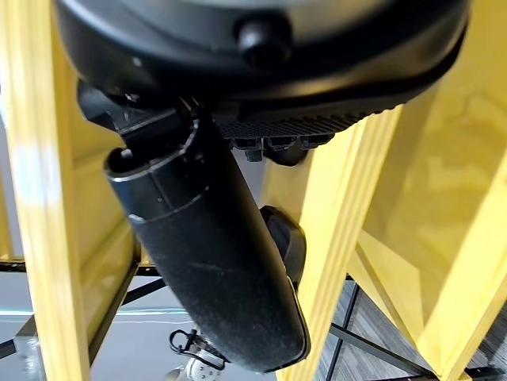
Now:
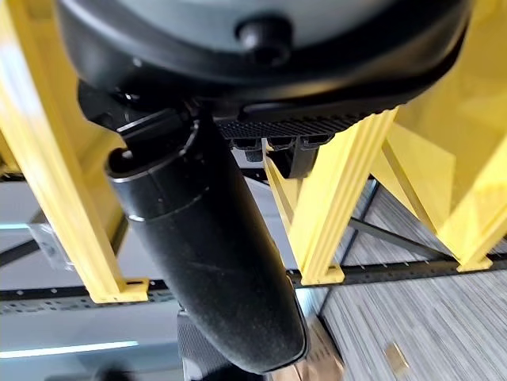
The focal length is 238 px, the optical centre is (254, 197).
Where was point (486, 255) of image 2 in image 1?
[465, 371]
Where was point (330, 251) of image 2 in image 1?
[310, 368]
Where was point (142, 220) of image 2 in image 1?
on the gripper
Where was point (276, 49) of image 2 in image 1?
on the gripper
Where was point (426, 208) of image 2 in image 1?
[402, 317]
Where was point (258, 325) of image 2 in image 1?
on the gripper
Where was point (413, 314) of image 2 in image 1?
out of view
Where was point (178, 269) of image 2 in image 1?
on the gripper
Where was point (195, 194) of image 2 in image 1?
on the gripper
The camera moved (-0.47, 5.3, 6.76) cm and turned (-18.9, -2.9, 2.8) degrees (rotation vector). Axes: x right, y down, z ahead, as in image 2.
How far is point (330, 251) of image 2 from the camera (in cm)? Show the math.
Match in image 1: (310, 368)
Lens distortion: small
With the camera's turn undone = (310, 368) rotated by (18.9, 2.9, -2.8) degrees = (319, 268)
Parallax in y = 268 - 251 = 17 px
Pixels from centre = 268 - 197 = 71 px
Depth = (focal length · move down - pixels from centre · move ahead) / parallax = (238 · 5.3 - 71 · 6.76) / 17 = (1261.4 - 479.96) / 17 = 781.44 / 17 = 46.0 cm
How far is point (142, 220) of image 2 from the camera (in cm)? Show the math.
Match in image 1: it moves with the camera, so can't triangulate
Estimated depth ≈ 6.2 cm
